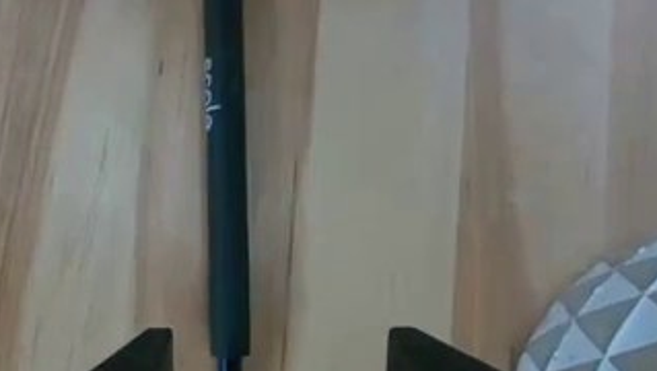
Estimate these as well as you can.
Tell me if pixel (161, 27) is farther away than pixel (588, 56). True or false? false
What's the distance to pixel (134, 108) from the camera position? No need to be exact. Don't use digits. sixteen centimetres
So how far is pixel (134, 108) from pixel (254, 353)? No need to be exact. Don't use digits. seven centimetres
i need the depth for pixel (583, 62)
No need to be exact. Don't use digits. twenty-one centimetres
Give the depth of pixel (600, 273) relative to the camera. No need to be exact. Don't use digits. nineteen centimetres
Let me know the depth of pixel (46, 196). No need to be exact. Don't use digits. fifteen centimetres
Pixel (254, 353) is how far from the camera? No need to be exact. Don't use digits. seventeen centimetres
